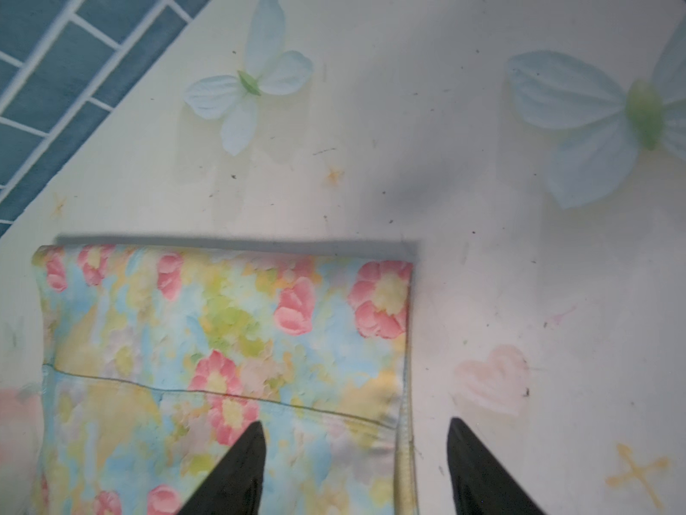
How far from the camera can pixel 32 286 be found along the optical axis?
1.072 feet

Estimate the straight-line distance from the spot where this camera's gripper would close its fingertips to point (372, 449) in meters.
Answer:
0.094

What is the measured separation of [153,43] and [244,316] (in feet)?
0.883

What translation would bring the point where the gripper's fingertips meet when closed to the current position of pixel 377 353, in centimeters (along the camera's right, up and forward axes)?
(1.8, 0.1, 7.5)

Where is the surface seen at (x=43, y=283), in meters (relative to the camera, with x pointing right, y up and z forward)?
(-0.297, -0.025, 0.296)

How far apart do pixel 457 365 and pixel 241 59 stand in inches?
10.20

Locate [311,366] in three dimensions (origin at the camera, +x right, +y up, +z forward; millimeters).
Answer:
(-20, -67, 188)

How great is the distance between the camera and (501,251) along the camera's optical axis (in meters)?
0.154

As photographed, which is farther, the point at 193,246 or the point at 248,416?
the point at 193,246

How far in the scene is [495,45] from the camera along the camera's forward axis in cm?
16.5

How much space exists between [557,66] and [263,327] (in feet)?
0.725

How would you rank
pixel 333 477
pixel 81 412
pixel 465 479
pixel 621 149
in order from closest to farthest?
1. pixel 465 479
2. pixel 621 149
3. pixel 333 477
4. pixel 81 412

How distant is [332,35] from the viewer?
0.676 ft

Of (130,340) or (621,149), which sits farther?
(130,340)

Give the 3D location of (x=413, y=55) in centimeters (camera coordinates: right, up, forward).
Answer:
(4.4, 11.6, 18.2)

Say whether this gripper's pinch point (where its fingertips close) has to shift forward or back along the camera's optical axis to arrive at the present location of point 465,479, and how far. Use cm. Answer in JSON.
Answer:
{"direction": "back", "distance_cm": 1.9}

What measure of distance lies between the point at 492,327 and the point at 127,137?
34.1cm

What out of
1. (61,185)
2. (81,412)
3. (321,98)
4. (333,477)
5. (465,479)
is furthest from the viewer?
(61,185)

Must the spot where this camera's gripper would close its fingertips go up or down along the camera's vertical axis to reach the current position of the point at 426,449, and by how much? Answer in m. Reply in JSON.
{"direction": "down", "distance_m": 0.048}

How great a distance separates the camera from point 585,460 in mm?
132

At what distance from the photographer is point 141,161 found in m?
0.272

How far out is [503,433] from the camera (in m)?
0.146

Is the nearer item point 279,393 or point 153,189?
point 279,393

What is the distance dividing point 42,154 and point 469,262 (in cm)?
44.8

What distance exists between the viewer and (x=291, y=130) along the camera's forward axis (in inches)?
8.37

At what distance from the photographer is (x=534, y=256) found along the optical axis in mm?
148
